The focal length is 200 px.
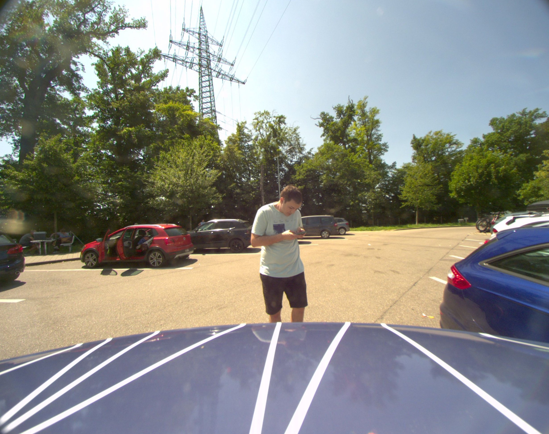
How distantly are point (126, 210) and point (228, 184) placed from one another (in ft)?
33.4

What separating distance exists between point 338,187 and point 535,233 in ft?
96.9

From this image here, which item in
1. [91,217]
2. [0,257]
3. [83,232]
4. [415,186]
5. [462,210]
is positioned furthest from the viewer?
[462,210]

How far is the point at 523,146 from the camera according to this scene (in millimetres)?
43670

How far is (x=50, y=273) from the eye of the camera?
727 centimetres

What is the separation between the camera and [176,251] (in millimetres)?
7244

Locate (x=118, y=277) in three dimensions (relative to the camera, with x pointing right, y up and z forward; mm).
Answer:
(-4906, -1904, 6503)

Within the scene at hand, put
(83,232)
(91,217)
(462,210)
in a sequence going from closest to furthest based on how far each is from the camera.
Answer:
1. (83,232)
2. (91,217)
3. (462,210)

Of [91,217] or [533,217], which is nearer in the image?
[533,217]

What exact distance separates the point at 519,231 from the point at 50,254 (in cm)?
1870

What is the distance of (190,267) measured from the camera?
7473 millimetres

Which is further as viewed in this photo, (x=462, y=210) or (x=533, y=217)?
(x=462, y=210)

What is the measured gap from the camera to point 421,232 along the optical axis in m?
18.4

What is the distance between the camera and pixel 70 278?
21.5ft

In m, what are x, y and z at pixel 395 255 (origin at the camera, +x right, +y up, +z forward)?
(4.99, -1.60, 8.21)

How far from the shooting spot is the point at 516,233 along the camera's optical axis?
3420mm

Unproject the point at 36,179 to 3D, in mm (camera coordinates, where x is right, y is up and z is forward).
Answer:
(-13372, 2067, 11845)

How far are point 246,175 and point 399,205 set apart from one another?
25.6m

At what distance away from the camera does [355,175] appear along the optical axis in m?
28.0

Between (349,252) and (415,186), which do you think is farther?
(415,186)

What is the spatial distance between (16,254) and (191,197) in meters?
10.4

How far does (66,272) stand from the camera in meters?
7.37

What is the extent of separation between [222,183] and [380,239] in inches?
699
